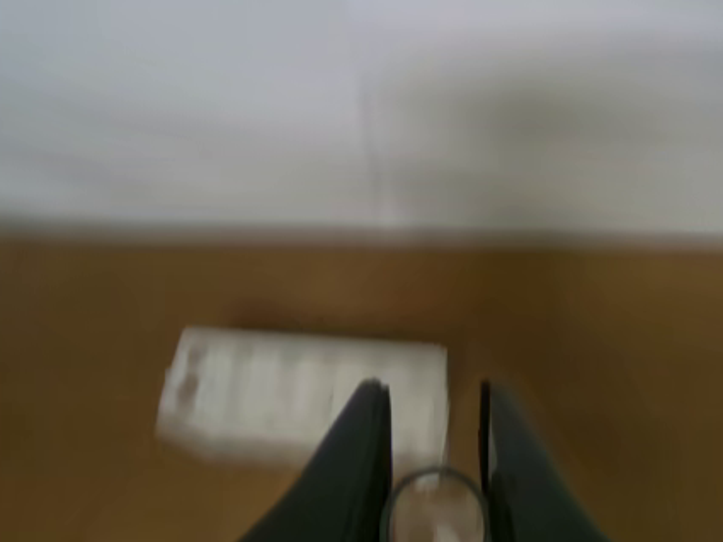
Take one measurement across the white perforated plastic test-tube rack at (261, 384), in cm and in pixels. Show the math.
True span ~ 18.0 cm
Edges: (163, 390), (447, 410)
Apparent span = sqrt((447 - 163)**2 + (410 - 390)**2) = 285 px
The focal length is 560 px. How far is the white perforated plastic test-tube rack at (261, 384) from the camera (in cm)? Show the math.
Depth = focal length * true span / apparent span = 560 * 18.0 / 285 = 35.4 cm
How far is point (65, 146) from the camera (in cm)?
43.2
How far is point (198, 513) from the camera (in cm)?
39.3
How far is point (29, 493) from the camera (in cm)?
40.3
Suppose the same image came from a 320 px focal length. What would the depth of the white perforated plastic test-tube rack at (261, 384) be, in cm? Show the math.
Depth = focal length * true span / apparent span = 320 * 18.0 / 285 = 20.2 cm
